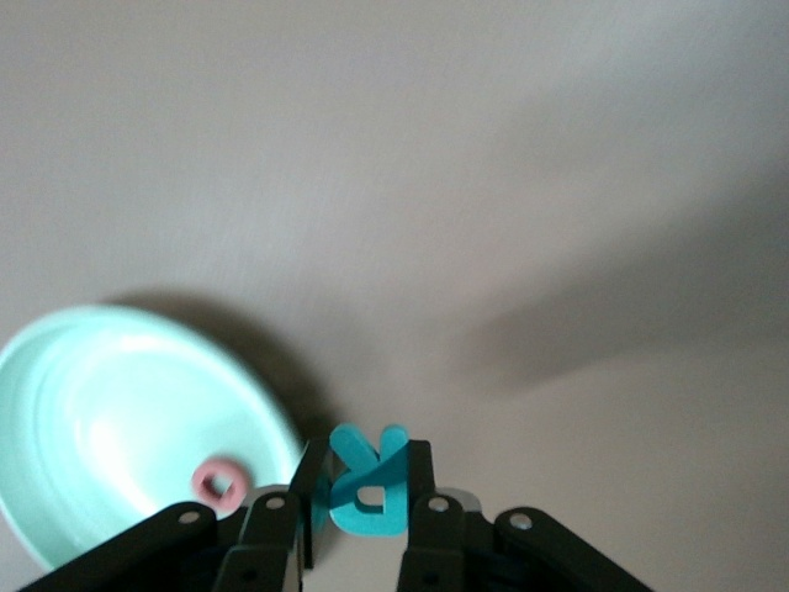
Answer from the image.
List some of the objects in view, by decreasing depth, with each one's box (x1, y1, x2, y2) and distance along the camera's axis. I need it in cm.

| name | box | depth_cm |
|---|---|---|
| mint green bowl | [0, 306, 301, 569] | 27.4 |
| pink ring | [191, 458, 250, 512] | 26.3 |

